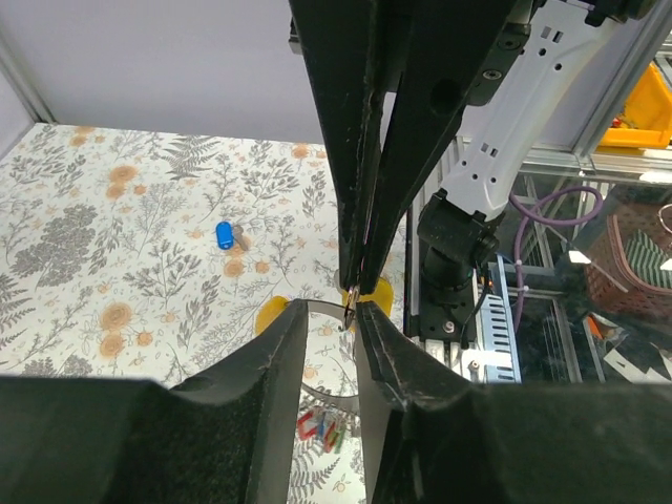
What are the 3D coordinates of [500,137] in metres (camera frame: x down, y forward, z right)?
(-0.116, 0.389, 0.155)

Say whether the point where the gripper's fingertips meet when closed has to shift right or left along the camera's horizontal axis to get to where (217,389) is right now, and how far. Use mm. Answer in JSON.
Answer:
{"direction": "left", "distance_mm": 17}

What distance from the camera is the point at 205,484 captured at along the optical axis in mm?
47

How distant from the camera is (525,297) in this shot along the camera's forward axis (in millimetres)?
545

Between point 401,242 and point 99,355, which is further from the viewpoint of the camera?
point 401,242

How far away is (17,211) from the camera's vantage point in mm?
629

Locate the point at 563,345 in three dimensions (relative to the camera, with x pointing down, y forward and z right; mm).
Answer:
(109, 503, 279)

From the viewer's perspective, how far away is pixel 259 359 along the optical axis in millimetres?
88

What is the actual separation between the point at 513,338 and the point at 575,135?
0.422m

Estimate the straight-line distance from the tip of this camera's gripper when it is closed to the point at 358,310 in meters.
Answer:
0.019

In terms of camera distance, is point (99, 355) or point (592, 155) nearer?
point (99, 355)

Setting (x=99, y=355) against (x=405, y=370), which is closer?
(x=405, y=370)

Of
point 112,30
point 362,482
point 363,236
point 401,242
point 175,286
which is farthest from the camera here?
point 112,30

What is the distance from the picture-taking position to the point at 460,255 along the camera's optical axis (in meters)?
0.446

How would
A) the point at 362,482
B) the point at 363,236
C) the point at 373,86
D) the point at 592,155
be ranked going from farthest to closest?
1. the point at 592,155
2. the point at 362,482
3. the point at 363,236
4. the point at 373,86

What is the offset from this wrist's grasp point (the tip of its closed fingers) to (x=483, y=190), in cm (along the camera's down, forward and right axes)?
(-8.7, 26.4, 15.1)

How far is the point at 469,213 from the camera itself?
0.428m

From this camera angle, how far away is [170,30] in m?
0.651

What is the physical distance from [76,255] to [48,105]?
0.412 meters

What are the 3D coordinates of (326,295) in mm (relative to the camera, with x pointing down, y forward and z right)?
(50, 542, -17)

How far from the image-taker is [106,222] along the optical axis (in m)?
0.617

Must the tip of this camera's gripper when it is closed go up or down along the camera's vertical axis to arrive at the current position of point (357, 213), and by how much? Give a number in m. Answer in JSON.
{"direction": "up", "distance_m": 0.032}

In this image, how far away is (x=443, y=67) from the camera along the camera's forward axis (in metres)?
0.091

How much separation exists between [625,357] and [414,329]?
25.9 cm

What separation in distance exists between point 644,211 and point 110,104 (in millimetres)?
957

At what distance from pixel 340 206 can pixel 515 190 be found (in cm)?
63.6
